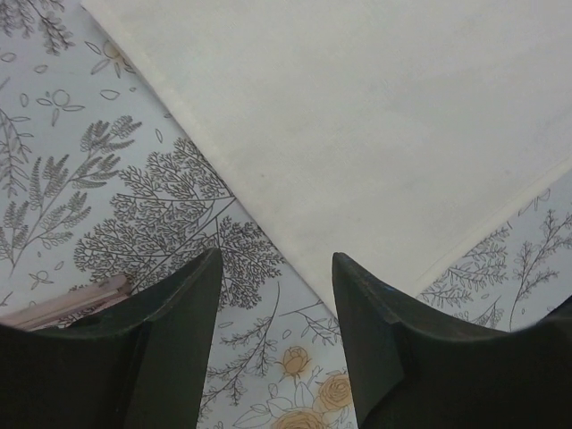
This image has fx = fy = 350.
What is the distance between the surface at (360, 358) and the surface at (343, 403), measured point to point? 16.6 centimetres
What is the distance between the surface at (183, 200) and the surface at (311, 112), measured point to point? 8.7 centimetres
What is the distance between the surface at (355, 139) and the surface at (59, 212), measured point to point? 16.9 centimetres
